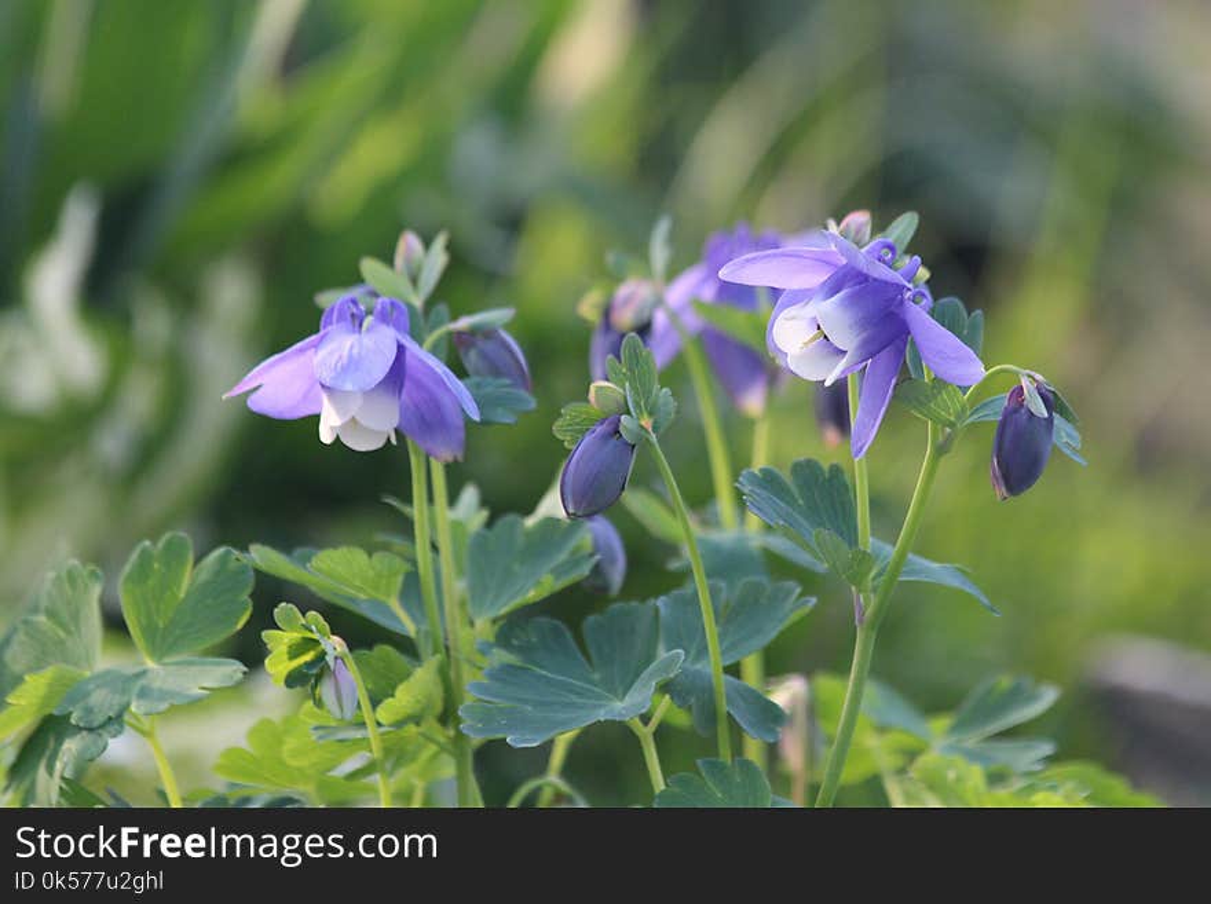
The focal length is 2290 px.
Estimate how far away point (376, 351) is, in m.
0.40
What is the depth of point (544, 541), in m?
0.44
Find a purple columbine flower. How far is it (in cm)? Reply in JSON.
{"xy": [852, 319], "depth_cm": 39.2}
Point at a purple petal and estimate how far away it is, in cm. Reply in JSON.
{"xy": [875, 395], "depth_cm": 41.0}
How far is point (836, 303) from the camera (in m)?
0.39
